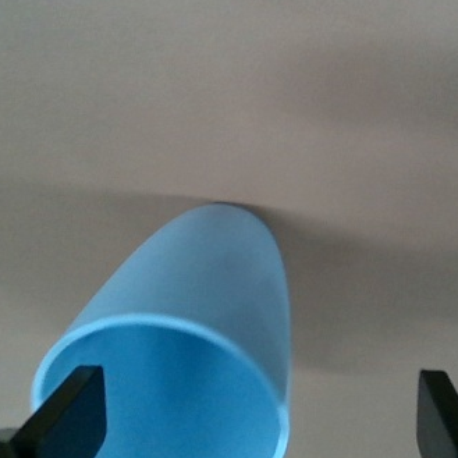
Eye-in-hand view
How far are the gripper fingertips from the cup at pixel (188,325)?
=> 3.4 centimetres
